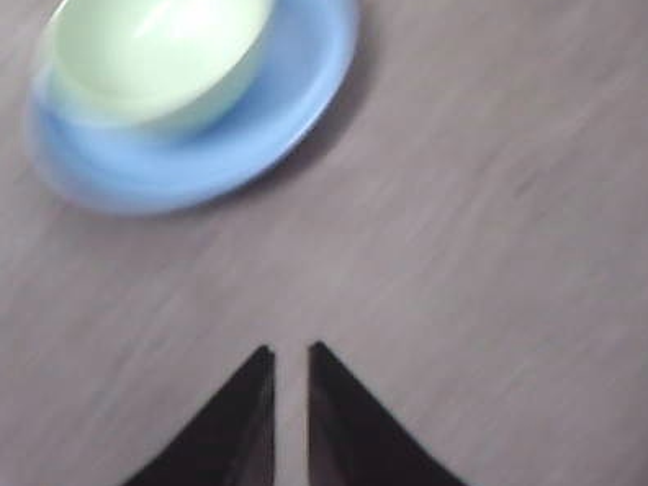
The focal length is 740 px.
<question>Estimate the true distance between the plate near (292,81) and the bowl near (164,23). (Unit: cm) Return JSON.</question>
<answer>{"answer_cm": 10}</answer>
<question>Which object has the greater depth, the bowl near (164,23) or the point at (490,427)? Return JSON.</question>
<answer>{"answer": "bowl near (164,23)"}</answer>
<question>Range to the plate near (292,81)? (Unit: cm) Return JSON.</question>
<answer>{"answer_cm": 44}</answer>
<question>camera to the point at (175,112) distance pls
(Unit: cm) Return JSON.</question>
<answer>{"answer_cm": 39}</answer>
